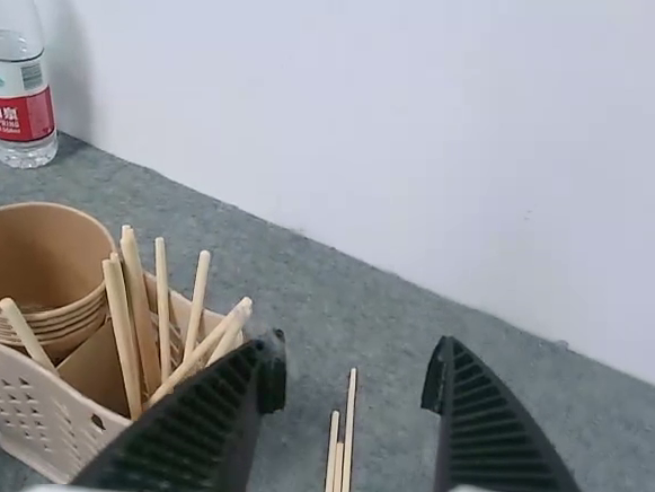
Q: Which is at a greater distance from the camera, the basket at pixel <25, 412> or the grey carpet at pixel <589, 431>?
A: It would be the grey carpet.
